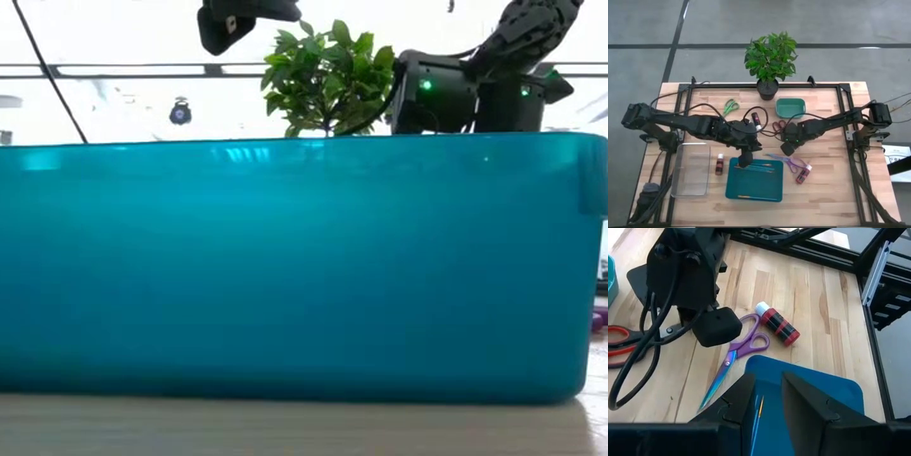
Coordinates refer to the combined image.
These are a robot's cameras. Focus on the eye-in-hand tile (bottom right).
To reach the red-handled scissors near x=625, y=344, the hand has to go left.
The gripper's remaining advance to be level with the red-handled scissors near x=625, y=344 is 20.9 centimeters.
